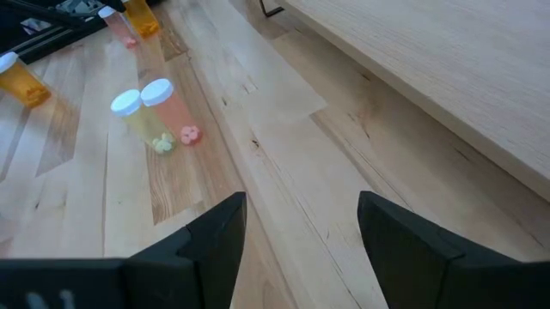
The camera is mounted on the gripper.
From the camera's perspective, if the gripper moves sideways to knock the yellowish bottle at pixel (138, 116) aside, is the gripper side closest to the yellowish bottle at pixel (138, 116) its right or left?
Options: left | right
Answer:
left
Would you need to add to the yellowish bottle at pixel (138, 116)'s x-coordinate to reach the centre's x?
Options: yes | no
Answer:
yes
